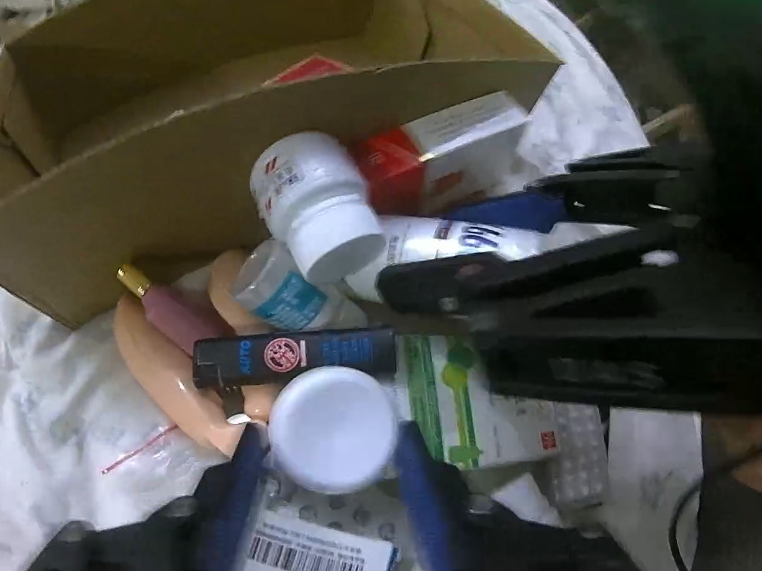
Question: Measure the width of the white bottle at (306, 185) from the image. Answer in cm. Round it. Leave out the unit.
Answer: 4

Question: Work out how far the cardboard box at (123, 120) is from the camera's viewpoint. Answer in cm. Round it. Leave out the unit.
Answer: 22

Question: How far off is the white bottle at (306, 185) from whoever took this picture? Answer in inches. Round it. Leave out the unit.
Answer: 5

